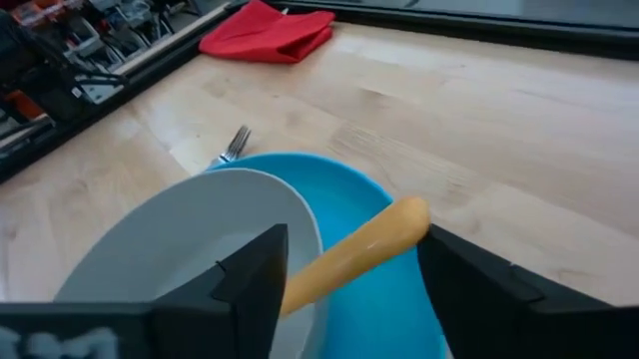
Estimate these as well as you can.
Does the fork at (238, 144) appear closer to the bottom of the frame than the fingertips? No.
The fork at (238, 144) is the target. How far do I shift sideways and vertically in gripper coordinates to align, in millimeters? 94 mm left / 23 mm down.
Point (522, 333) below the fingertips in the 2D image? Yes.
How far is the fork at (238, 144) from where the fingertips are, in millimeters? 238 mm.
